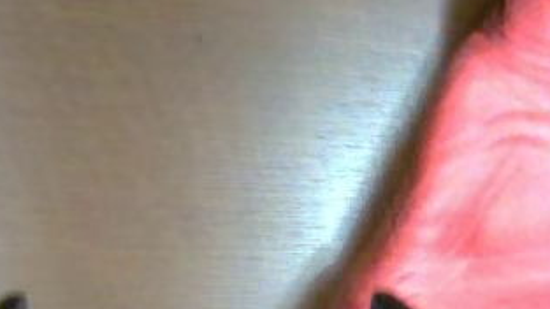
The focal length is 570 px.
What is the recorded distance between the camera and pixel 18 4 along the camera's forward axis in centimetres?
12.4

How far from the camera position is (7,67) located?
0.131m

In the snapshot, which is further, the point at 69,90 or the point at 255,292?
the point at 255,292

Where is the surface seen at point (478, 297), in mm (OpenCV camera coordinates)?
(71, 50, 215)

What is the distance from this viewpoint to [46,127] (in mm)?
142

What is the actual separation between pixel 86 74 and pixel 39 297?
80 mm

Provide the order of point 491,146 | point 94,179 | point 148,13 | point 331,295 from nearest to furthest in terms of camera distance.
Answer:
1. point 148,13
2. point 94,179
3. point 491,146
4. point 331,295

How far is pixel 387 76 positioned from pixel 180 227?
7.3 cm

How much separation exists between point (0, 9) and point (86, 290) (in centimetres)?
9.3

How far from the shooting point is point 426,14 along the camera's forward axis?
148mm

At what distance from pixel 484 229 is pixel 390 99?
64 millimetres

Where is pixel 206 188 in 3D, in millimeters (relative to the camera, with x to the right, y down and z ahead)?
(-20, 10, 164)

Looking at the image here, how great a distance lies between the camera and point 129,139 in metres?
0.150

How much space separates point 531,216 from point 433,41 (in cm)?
7.8

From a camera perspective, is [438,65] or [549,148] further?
[549,148]

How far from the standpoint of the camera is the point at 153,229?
0.168 meters

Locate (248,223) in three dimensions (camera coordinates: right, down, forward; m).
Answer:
(-0.009, 0.021, 0.174)

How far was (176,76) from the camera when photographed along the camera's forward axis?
0.143m

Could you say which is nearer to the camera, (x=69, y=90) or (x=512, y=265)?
(x=69, y=90)

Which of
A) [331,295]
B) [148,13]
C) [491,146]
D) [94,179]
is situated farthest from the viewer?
[331,295]

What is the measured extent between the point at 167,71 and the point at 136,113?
0.048ft

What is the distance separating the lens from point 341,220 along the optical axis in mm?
181

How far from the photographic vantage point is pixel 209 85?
146mm
